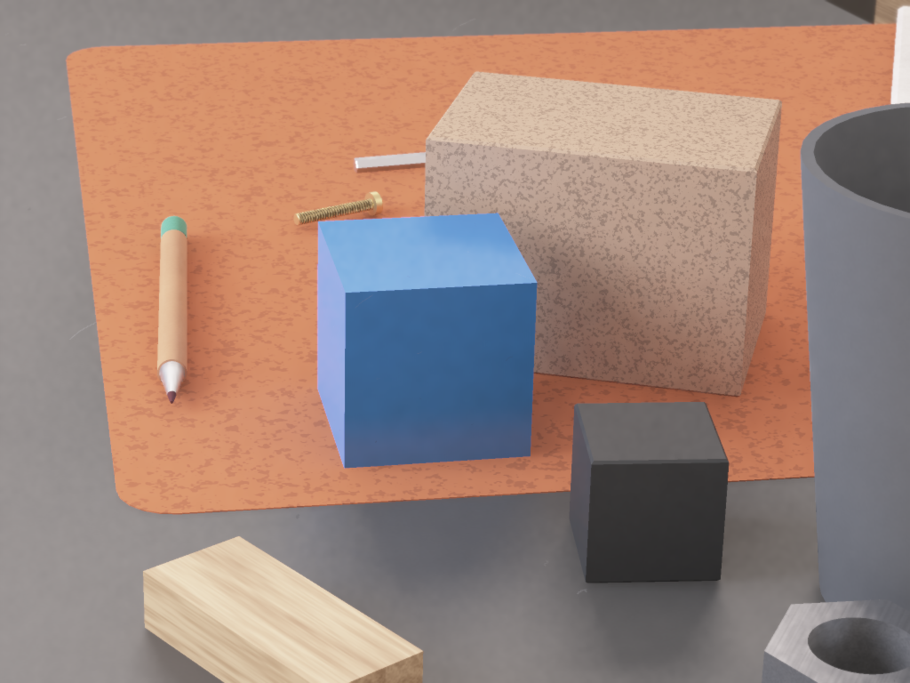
**At what distance from the camera does the bolt @ x=342, y=210 appear? In centimetres, please. Tell me briefly.**
It's roughly 84.6 cm from the lens.

**Camera-to-block @ x=425, y=340 range? In centimetres, please. Tell me briefly.**
It's about 67.6 cm away.

**From this vantage point, how far off is the pen @ x=172, y=306? In centimetres, please. Tell me briefly.**
The pen @ x=172, y=306 sits about 76.1 cm away.

